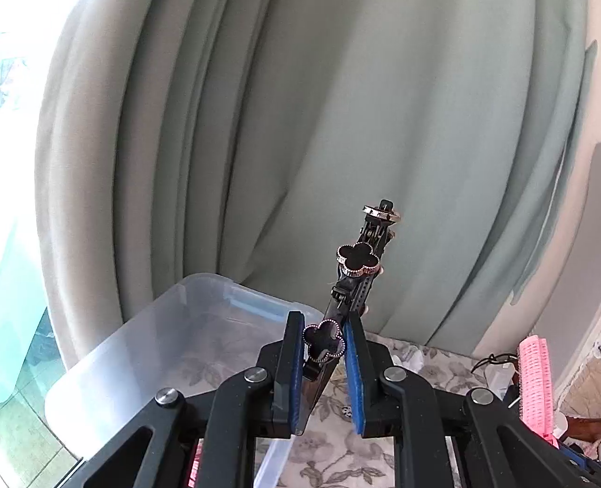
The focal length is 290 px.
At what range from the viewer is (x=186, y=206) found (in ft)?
1.501

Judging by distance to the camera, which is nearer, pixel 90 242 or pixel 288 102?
pixel 90 242

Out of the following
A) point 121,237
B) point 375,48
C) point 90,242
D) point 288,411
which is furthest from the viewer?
point 375,48

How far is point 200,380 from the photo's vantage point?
0.395 m

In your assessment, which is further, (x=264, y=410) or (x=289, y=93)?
(x=289, y=93)

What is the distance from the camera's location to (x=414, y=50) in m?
0.337

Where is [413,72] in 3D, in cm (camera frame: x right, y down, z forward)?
(16.4, -25.8, 35.2)

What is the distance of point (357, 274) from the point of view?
0.357 feet

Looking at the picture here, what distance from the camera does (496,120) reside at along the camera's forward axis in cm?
35.8

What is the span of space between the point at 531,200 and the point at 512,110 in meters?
0.164

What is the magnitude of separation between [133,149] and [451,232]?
0.488 m

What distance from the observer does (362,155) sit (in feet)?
1.403

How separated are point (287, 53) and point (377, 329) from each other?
1.783 ft

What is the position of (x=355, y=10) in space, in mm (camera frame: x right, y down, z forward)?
(72, -336, 308)

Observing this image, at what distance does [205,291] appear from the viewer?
1.204 ft

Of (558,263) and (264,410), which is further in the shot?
(558,263)

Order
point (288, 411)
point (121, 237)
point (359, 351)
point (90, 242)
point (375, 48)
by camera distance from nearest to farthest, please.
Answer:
point (288, 411) → point (359, 351) → point (90, 242) → point (121, 237) → point (375, 48)

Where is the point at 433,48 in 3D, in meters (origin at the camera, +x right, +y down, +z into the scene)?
(0.194, -0.296, 0.328)

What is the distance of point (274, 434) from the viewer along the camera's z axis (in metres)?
0.067

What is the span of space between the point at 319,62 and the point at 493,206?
1.206 feet

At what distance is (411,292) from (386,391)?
0.494 meters

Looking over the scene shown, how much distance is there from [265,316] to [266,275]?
7.79 inches

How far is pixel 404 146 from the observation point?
0.406 m
